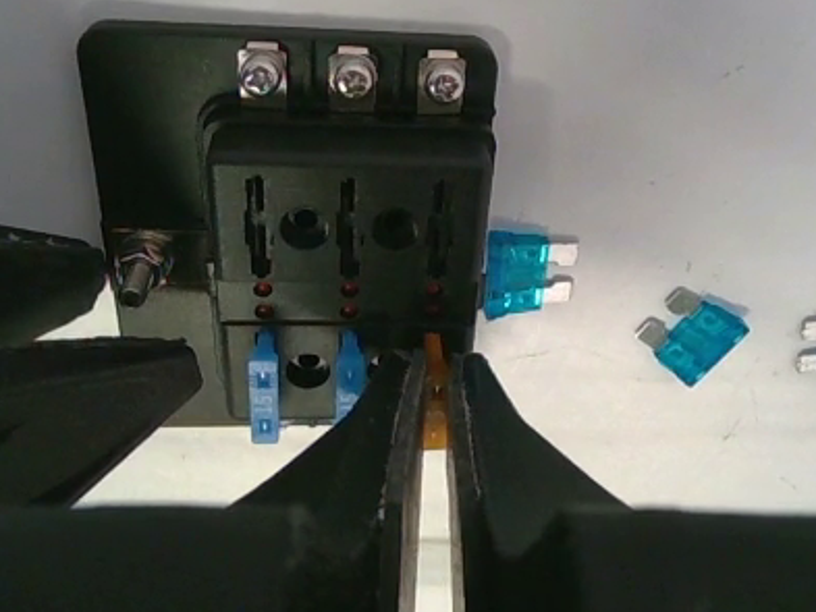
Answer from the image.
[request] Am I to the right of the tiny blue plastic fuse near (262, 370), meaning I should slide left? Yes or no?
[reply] yes
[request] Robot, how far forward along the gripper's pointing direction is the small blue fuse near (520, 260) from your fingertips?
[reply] 2.4 centimeters
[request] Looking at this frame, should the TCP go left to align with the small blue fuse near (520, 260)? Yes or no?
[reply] no
